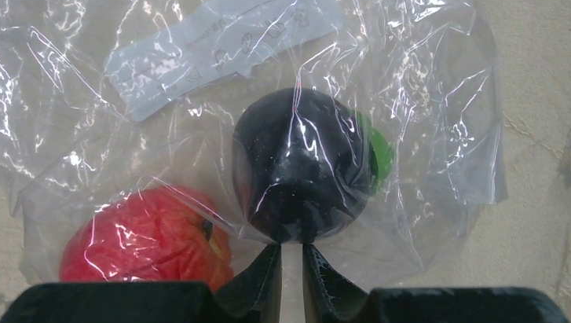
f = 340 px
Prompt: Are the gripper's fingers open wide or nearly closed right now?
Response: The gripper's fingers are nearly closed, with only a narrow gap between their tips.

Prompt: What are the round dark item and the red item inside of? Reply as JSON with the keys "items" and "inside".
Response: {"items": ["round dark item", "red item"], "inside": "clear plastic packaging"}

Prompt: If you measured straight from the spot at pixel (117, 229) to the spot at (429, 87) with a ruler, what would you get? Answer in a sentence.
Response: That's roughly 166 millimeters.

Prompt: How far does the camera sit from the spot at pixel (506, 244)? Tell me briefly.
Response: Around 192 millimeters.

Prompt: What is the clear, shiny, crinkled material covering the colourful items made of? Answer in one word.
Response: Plastic

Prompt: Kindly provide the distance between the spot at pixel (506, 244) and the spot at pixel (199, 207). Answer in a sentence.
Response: The distance is about 173 millimeters.

